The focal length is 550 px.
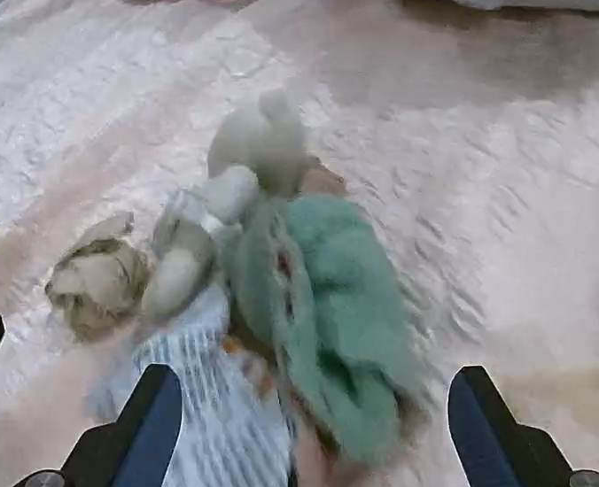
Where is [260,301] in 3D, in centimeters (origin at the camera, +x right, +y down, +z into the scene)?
(-1.4, 2.1, 19.3)

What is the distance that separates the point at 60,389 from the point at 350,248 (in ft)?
0.540

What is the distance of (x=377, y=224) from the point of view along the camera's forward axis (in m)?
0.244

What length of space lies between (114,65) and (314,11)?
197mm

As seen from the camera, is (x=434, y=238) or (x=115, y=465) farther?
(x=434, y=238)

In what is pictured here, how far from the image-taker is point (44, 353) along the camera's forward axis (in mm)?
269

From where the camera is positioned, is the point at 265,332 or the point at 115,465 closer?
the point at 115,465

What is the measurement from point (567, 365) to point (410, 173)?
120mm

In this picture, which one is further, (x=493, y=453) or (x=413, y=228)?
(x=413, y=228)

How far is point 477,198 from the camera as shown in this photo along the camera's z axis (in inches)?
9.02

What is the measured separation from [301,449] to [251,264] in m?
0.069

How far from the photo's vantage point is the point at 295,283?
17.7 centimetres

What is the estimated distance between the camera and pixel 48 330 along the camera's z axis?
27.9cm

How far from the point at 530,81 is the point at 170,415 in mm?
240

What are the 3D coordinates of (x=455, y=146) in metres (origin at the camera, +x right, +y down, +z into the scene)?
(0.075, -0.047, 0.253)

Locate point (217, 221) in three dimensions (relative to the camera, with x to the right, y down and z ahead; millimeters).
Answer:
(-32, -9, 215)

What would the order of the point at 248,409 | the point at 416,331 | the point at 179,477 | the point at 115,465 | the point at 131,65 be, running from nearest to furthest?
the point at 115,465, the point at 179,477, the point at 248,409, the point at 416,331, the point at 131,65

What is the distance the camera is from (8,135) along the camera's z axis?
0.451 metres

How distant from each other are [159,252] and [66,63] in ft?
1.211

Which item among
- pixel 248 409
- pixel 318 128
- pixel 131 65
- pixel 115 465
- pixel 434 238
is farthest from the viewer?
pixel 131 65

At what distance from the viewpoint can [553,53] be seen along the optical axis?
26.1 cm

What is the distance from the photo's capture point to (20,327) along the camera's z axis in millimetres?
287

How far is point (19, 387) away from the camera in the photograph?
0.257 meters
